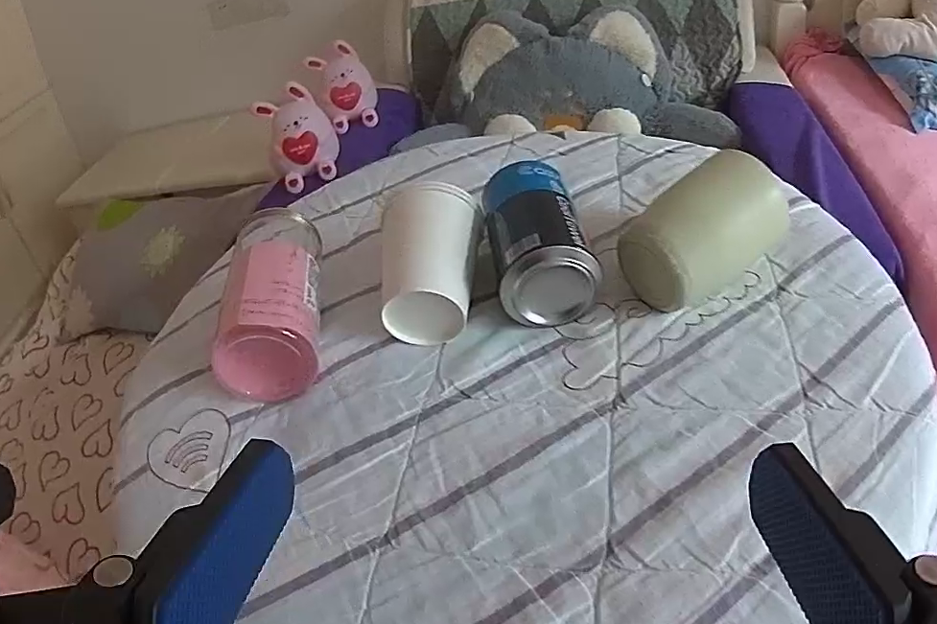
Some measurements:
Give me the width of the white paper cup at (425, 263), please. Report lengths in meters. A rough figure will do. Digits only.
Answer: 0.06
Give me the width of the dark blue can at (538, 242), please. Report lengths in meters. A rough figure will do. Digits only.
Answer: 0.06
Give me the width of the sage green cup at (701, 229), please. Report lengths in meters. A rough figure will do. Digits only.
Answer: 0.07
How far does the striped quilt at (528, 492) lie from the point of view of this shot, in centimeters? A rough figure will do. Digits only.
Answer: 28
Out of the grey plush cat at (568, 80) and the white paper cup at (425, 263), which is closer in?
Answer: white paper cup
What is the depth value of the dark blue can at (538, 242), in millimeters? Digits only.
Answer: 345
